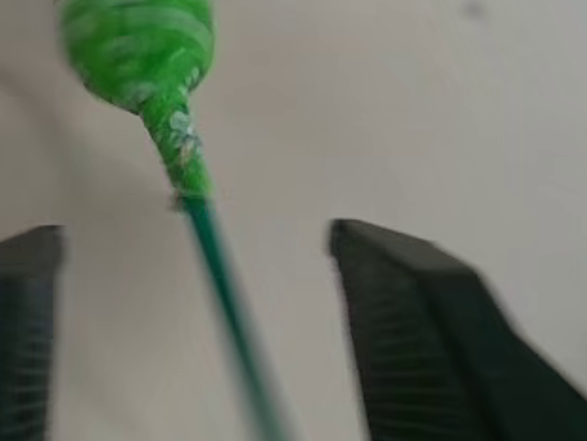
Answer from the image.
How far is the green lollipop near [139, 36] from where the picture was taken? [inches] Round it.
4 in
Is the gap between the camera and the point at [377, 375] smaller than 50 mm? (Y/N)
N
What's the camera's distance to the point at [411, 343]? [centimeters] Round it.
8 cm
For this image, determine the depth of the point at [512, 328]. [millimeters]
76 mm
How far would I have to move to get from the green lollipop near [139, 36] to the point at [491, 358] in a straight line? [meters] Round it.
0.07 m
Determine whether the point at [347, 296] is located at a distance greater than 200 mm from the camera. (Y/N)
N
